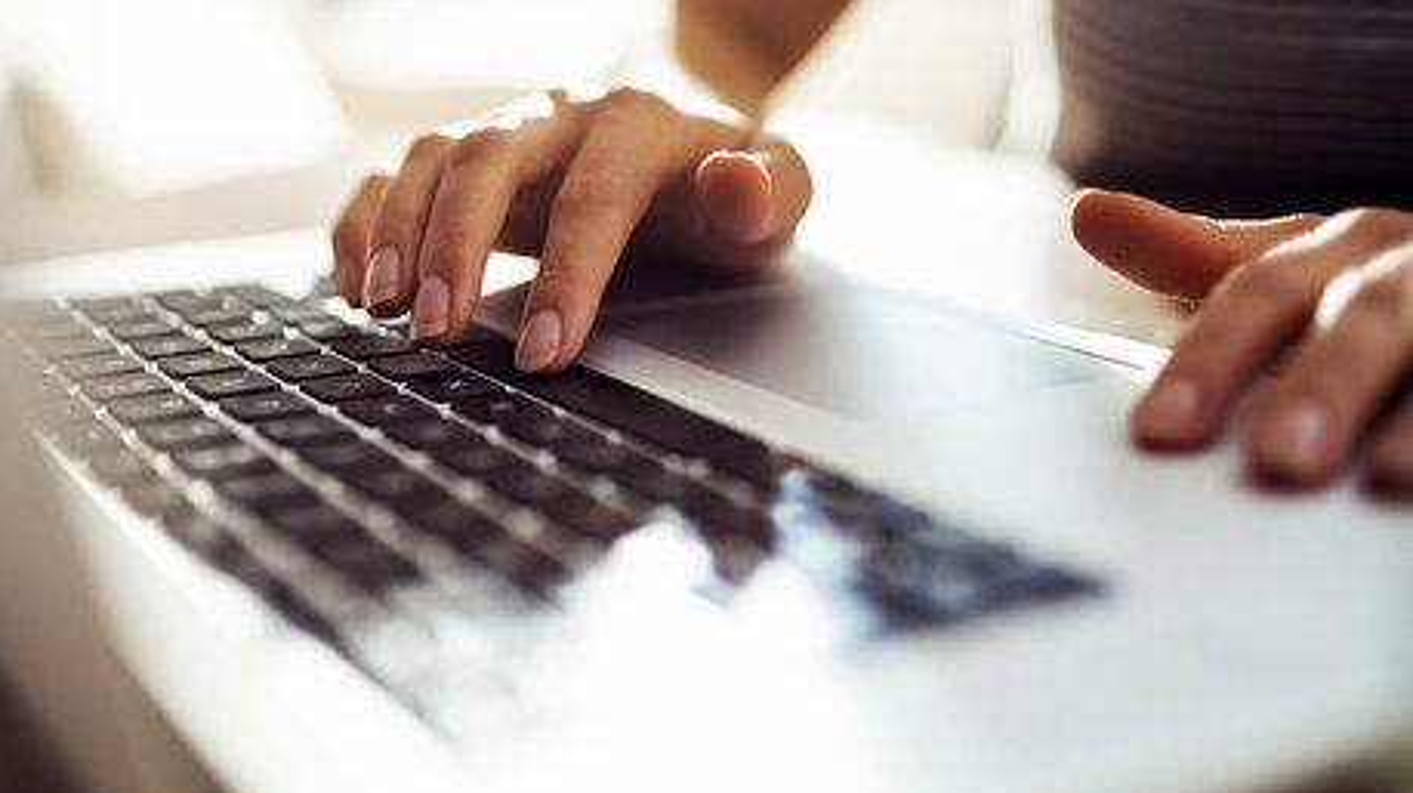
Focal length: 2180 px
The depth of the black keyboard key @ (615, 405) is 0.467 meters.
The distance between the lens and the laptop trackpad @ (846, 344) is 0.511 meters.
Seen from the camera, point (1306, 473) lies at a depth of 0.401 meters.
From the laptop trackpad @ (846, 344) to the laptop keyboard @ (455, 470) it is 0.124 meters.
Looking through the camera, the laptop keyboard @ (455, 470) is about 0.427 meters away.
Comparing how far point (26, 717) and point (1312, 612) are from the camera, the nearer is point (26, 717).
